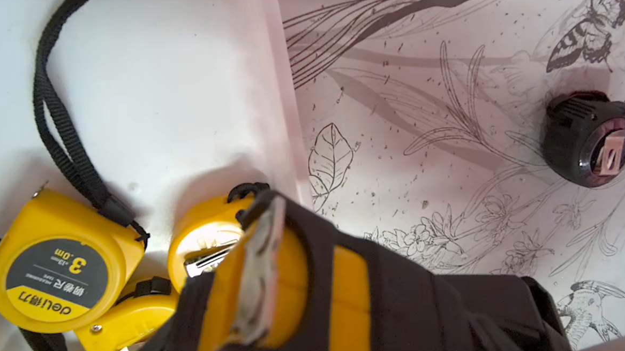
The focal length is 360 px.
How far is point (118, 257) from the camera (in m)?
0.175
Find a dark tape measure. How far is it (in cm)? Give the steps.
Location: (594, 132)
Edge pixels: (591, 186), (607, 96)
Size in pixels = sqrt((607 - 591)^2 + (186 - 96)^2) = 91 px
True size: about 6.1 cm
Distance from the camera = focal length * true size / size in pixels = 360 * 6.1 / 91 = 24.1 cm
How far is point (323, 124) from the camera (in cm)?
21.4
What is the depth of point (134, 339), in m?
0.189
